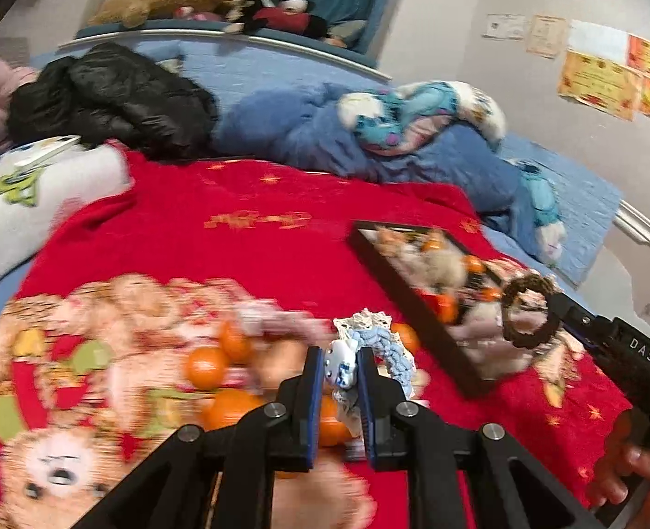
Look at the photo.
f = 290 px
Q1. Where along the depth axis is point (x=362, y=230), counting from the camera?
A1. ~16.6 inches.

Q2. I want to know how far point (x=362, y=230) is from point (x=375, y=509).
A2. ~14.1 inches.

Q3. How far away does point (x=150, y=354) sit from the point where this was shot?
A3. ~7.6 inches.

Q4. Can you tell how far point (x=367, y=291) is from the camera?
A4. ~14.1 inches.

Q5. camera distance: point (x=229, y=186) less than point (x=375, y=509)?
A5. No.

